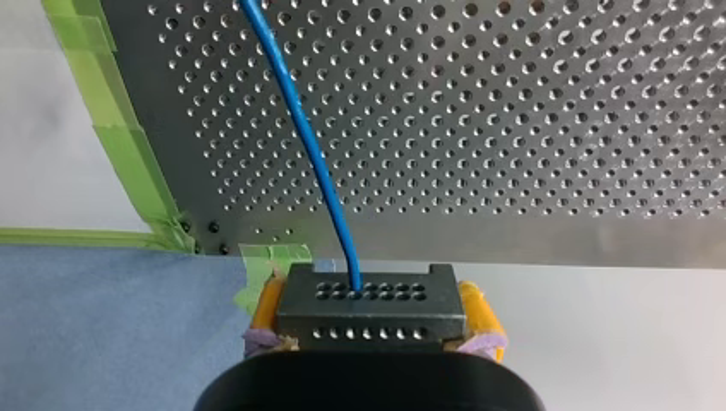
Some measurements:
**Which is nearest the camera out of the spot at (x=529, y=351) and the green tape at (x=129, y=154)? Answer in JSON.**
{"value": "green tape at (x=129, y=154)"}

